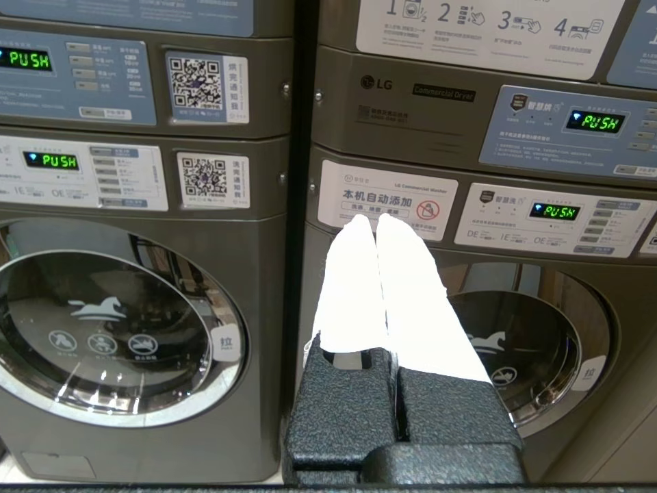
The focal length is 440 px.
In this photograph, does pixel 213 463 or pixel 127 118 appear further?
pixel 213 463

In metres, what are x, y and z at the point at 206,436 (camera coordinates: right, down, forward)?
(-0.282, 0.439, 1.038)

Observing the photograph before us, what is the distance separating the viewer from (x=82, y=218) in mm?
675

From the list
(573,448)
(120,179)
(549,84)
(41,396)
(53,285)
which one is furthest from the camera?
(573,448)

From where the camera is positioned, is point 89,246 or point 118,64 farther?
point 89,246

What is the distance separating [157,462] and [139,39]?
972mm

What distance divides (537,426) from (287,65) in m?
0.885

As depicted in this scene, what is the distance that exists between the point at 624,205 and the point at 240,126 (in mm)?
552

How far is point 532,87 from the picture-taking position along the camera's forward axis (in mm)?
533

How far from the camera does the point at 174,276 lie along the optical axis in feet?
2.499

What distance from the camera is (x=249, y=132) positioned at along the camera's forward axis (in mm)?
612

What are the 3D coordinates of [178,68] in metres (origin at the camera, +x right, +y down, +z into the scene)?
(-0.185, -0.219, 0.556)

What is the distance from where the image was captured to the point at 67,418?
0.964 metres

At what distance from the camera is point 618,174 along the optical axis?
60.0cm

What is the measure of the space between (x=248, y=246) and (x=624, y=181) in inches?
22.01

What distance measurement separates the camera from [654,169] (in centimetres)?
59.8

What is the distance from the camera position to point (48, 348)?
0.864m
